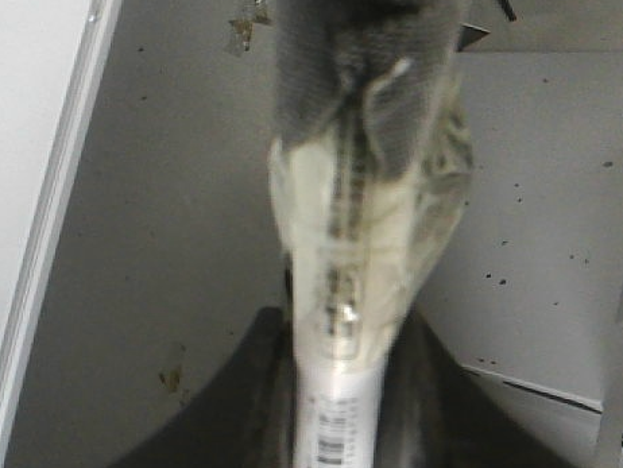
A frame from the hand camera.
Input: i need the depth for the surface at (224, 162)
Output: Measured from the camera, the surface at (224, 162) is 38.4 in away.
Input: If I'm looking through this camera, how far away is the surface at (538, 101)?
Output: Relative to the camera, the surface at (538, 101) sits at a depth of 25.6 in.
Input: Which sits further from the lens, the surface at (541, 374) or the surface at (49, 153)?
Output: Of the surface at (49, 153) and the surface at (541, 374), the more remote from the camera is the surface at (541, 374).
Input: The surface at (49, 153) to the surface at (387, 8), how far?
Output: The surface at (387, 8) lies at a distance from the surface at (49, 153) of about 10.9 in.
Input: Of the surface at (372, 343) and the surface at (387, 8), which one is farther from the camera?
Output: Measured from the camera, the farther of the surface at (387, 8) and the surface at (372, 343) is the surface at (372, 343).
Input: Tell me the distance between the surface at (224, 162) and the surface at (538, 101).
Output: The surface at (538, 101) lies at a distance from the surface at (224, 162) of about 19.0 in.
